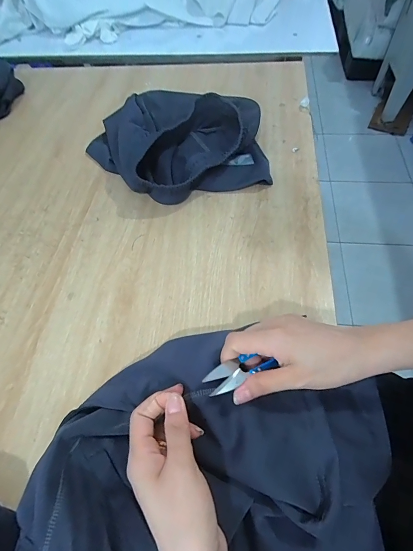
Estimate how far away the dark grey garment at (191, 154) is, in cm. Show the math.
Endpoints: (86, 152), (259, 122)
Real size ≈ 28.7 cm
Size in pixels = sqrt((259 - 86)^2 + (152 - 122)^2) = 176 px
Focal length ≈ 310 px
Depth = focal length * real size / size in pixels = 310 * 28.7 / 176 = 50.6 cm
